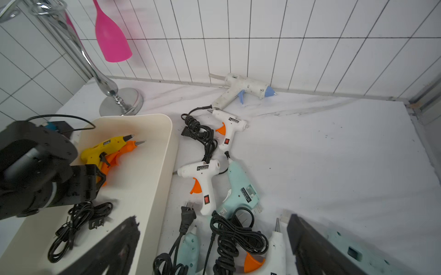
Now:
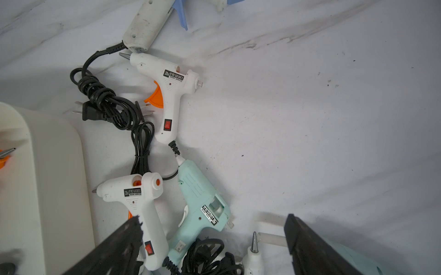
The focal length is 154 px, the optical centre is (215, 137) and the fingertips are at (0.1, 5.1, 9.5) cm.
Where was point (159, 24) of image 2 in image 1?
[229, 100]
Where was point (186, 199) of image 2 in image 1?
[231, 183]
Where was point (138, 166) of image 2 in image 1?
[205, 159]
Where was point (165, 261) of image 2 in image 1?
[214, 212]
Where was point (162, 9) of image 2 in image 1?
[232, 95]
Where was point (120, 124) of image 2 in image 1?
[201, 138]
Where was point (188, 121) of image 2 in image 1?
[237, 145]
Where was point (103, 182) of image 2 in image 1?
[183, 165]
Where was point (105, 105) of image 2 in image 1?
[196, 128]
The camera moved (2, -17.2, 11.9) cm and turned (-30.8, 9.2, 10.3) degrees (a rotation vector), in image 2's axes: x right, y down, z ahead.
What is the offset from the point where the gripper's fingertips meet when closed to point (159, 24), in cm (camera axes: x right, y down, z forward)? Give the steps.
Match in image 1: (229, 100)
Lens distortion: small
Corrected for the turn = (229, 100) rotated by (30.8, -9.2, -10.3) degrees = (185, -14)
Shift in y = -14 - 24 = -38 px
Pixels from centre = -14 - 137 = -151 px
Depth = (focal length * move down - pixels from centre * move ahead) / shift = (154 * (-17.2) - (-151) * 11.9) / (-38) = (-2648.8 - (-1796.9)) / (-38) = -851.9 / (-38) = 22.4 cm
Right of the camera: about -8.0 cm
Down from the camera: about -15.3 cm
From the fingertips = (right, down, depth) - fingertips = (-8.0, -15.3, 22.4) - (0.1, 5.1, 9.5) = (-8.1, -20.4, 12.9) cm
Would closing now pinch that exact spot? no
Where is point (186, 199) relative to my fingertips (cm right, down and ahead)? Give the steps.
Match in image 1: (231, 183)
Lens distortion: small
Corrected for the turn = (231, 183) rotated by (30.8, -9.2, -10.3) degrees = (206, 97)
Shift in y = 97 - 199 = -102 px
Pixels from centre = 97 - 137 = -40 px
Depth = (focal length * move down - pixels from centre * move ahead) / shift = (154 * (-17.2) - (-40) * 11.9) / (-102) = (-2648.8 - (-476)) / (-102) = -2172.8 / (-102) = 21.3 cm
Right of the camera: about -3.9 cm
Down from the camera: about 8.0 cm
From the fingertips = (right, down, depth) - fingertips = (-3.9, 8.0, 21.3) - (0.1, 5.1, 9.5) = (-4.0, 2.9, 11.8) cm
Would closing now pinch that exact spot? no
